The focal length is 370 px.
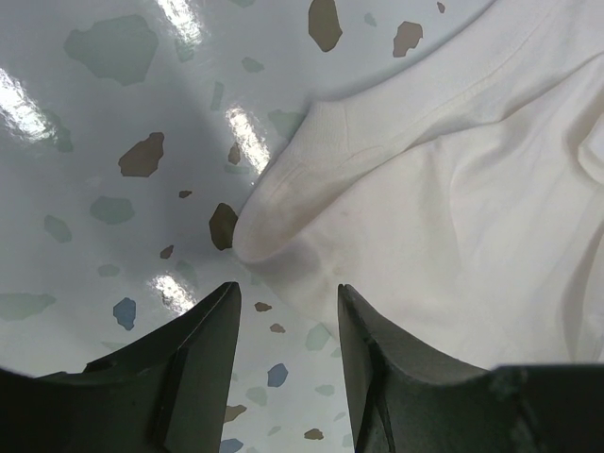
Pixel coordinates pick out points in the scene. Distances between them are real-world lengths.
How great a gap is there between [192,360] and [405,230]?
0.434 feet

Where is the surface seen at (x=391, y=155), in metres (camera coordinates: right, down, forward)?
(0.038, -0.034, 0.169)

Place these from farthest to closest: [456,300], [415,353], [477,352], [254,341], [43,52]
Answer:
[477,352]
[456,300]
[254,341]
[43,52]
[415,353]

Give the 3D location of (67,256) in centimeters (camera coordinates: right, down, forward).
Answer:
(-9.3, 1.0, 14.0)

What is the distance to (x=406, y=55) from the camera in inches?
6.29

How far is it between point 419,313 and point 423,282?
20 millimetres

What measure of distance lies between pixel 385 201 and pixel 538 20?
0.372ft

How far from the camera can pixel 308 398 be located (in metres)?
0.21

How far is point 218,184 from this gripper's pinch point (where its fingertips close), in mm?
52

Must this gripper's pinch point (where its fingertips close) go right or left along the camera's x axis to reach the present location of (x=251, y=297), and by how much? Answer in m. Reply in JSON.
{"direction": "left", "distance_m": 0.019}

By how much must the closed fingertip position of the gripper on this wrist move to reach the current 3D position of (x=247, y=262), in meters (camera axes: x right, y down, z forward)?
(-0.018, -0.010, 0.012)

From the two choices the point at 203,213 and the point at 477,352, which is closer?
the point at 203,213

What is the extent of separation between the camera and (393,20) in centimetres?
15.3

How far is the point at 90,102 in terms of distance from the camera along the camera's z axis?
12.5 cm

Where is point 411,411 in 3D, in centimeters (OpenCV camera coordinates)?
(1.5, 2.6, 5.2)

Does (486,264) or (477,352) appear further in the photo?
(477,352)

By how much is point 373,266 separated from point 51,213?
0.457ft

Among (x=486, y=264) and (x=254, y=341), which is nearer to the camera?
(x=254, y=341)

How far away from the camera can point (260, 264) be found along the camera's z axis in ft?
0.53

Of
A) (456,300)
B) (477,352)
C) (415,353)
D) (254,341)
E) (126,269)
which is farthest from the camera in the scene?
(477,352)

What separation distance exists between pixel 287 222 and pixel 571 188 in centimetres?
18.7

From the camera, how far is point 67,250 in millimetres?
140

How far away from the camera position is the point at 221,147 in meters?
0.15

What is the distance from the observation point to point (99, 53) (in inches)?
4.78

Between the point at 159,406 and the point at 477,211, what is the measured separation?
187mm

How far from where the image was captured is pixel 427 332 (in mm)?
220

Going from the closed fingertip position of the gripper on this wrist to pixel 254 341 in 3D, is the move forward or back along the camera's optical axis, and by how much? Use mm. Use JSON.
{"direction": "forward", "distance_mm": 38}
